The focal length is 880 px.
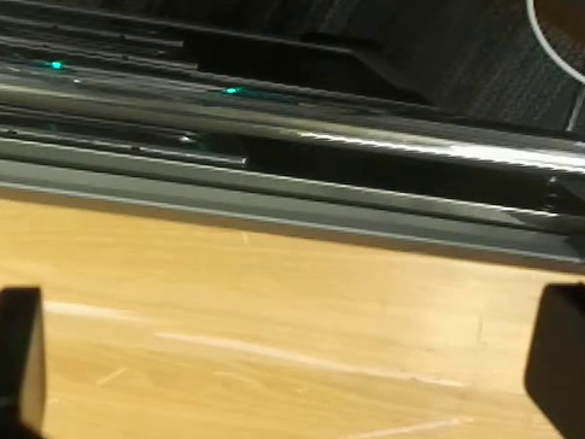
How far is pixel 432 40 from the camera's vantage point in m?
1.370

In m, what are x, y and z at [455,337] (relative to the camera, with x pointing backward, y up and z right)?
(-0.493, -0.064, 0.086)

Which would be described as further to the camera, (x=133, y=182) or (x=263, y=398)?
(x=263, y=398)

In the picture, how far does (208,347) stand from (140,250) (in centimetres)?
6.8

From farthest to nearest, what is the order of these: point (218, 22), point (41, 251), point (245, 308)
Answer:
point (218, 22) → point (245, 308) → point (41, 251)

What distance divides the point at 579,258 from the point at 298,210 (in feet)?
0.514

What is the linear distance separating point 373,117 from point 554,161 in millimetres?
100

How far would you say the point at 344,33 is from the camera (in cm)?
133.8

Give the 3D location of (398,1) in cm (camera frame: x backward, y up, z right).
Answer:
(-133.8, 31.4, 14.8)

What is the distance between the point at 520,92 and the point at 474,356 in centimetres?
98.9

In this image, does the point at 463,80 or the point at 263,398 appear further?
the point at 463,80

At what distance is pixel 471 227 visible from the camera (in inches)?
19.15

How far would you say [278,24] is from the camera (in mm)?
1317

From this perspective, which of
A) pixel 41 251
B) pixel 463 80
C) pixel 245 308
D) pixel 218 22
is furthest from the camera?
pixel 463 80

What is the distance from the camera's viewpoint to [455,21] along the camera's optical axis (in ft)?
4.477

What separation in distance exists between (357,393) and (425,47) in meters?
0.955

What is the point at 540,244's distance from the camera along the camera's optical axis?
1.632ft

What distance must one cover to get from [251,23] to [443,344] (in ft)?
2.955

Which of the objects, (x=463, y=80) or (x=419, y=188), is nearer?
(x=419, y=188)

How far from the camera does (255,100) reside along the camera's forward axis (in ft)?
1.480

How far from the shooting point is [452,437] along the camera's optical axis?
1.697 ft

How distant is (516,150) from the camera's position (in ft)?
1.599

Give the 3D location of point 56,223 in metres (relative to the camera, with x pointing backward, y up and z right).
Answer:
(-0.429, -0.002, -0.118)
